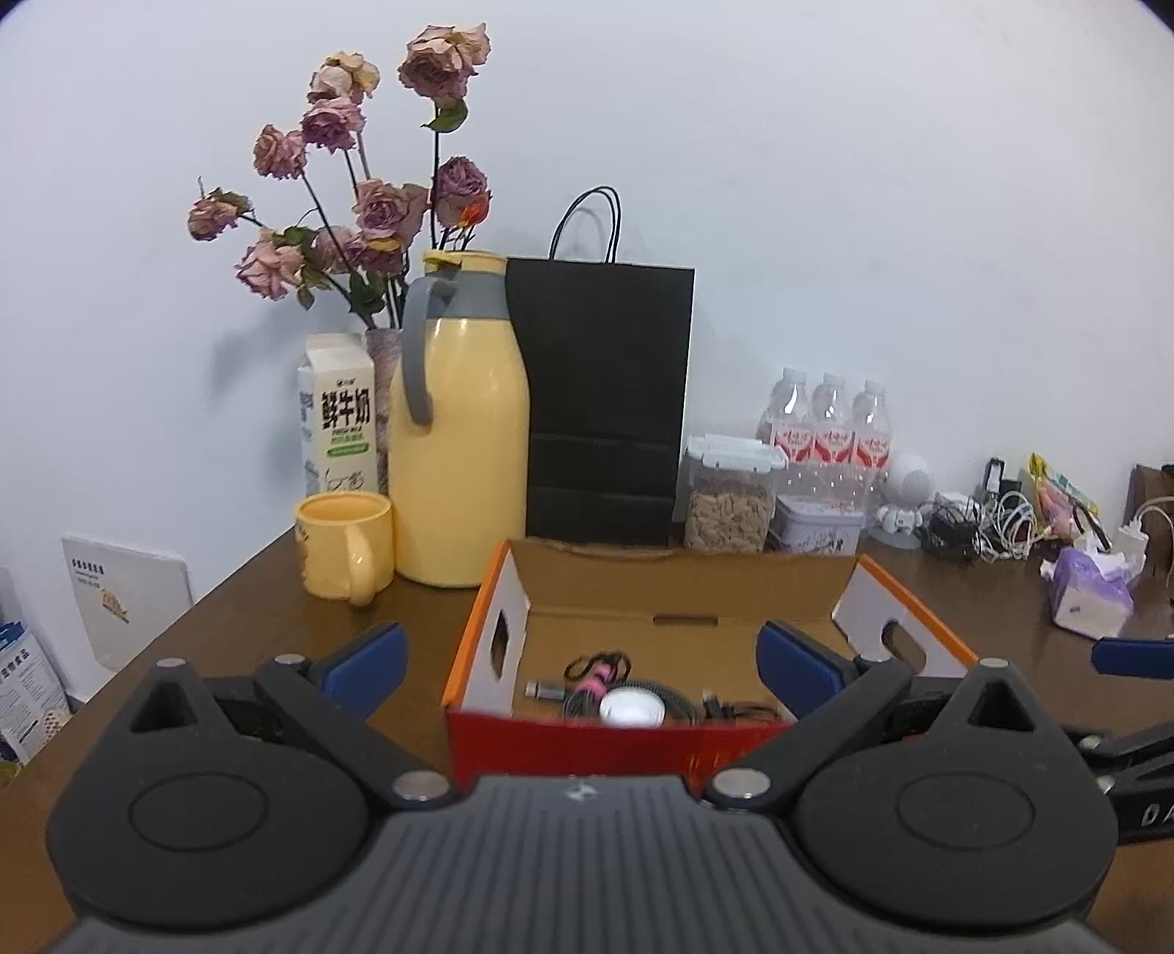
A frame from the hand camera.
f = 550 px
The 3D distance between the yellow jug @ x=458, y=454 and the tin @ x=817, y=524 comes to 42.1 centimeters.
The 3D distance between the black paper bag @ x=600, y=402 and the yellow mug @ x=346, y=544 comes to 31.7 centimeters.
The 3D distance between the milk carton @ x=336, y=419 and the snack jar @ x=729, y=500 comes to 44.6 centimeters.
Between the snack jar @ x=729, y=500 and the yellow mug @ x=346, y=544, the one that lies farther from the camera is the snack jar.
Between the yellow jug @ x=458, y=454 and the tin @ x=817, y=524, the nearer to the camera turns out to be the yellow jug.
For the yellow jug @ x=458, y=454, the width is 13.1 centimeters.
